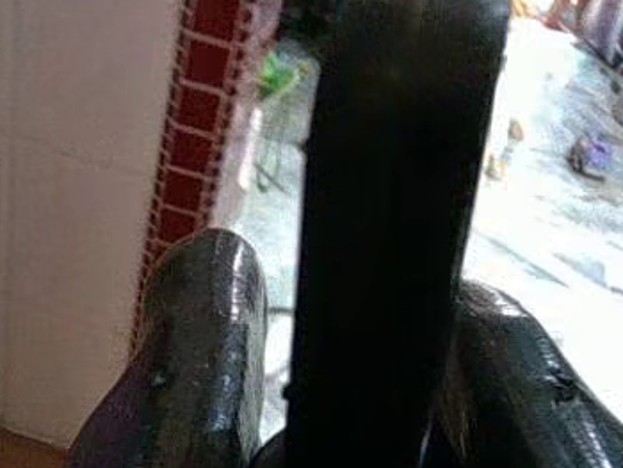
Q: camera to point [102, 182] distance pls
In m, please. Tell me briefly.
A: The range from the camera to point [102, 182] is 0.857 meters.
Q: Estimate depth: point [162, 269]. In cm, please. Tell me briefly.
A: From where the picture was taken, point [162, 269] is about 9.1 centimeters away.
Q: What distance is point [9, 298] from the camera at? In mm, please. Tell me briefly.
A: The camera is separated from point [9, 298] by 963 millimeters.
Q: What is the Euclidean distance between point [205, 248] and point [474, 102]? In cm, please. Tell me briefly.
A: Straight-line distance, point [205, 248] to point [474, 102]: 4.2 centimeters.
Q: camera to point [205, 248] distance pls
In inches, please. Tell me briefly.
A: The distance between the lens and point [205, 248] is 3.6 inches.
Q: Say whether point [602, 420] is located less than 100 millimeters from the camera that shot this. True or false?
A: True.
